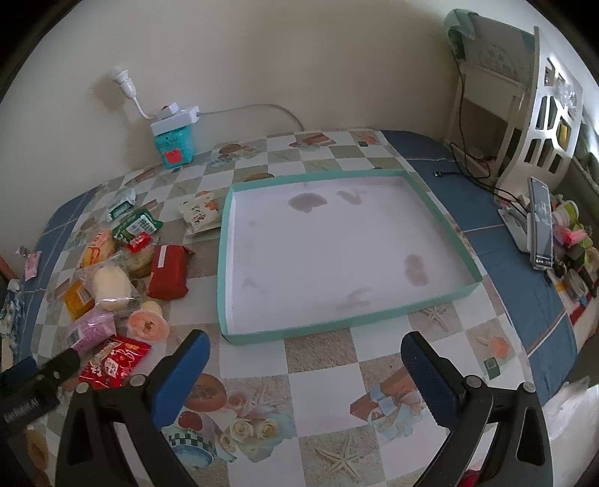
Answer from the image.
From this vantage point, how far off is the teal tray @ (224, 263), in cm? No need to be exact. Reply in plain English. The range from the camera to the teal tray @ (224, 263) is 24 cm.
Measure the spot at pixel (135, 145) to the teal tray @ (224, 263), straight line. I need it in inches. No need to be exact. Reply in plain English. Going straight from the spot at pixel (135, 145) to the teal tray @ (224, 263) covers 20 in.
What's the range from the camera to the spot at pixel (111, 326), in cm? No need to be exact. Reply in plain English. The estimated depth of the spot at pixel (111, 326) from the camera is 20 cm.
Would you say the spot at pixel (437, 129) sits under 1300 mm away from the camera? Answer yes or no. yes
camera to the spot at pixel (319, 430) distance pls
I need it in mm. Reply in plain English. From the viewpoint of this photo, the spot at pixel (319, 430) is 161 mm away.
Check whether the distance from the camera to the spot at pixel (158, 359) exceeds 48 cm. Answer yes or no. no
